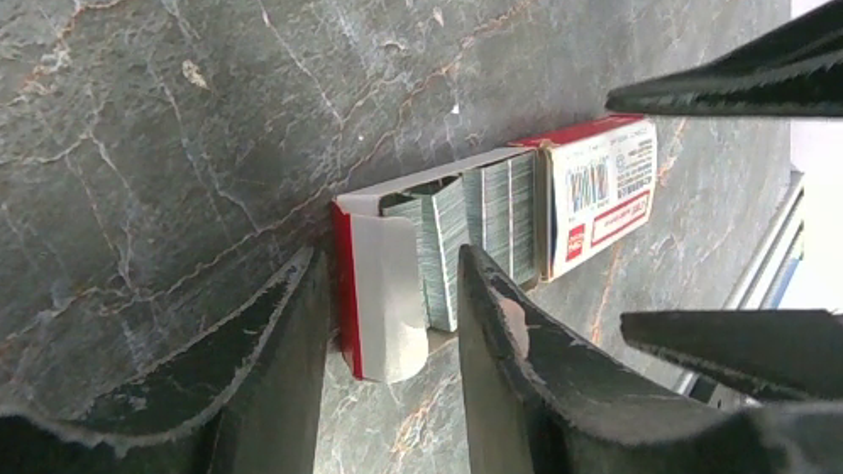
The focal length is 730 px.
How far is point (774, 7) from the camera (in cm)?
44.8
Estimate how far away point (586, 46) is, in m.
0.245
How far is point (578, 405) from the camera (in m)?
0.073
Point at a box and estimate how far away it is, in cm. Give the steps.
Location: (593, 154)
Opposite edges: (582, 124), (606, 246)
Span in the image = √((606 - 582)² + (246 - 124)²) = 124 px
Real span ≈ 3.9 cm
Distance from the camera = focal length · real span / span in the image = 730 · 3.9 / 124 = 23.0 cm
